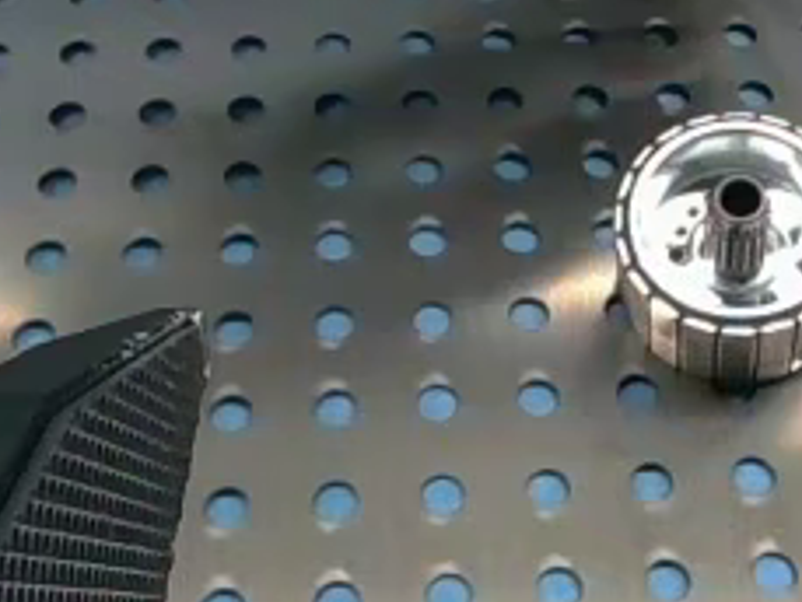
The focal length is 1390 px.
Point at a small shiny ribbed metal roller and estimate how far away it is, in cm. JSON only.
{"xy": [737, 211], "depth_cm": 21.5}
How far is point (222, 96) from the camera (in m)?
0.257
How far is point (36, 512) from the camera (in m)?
0.073
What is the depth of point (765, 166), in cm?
22.2
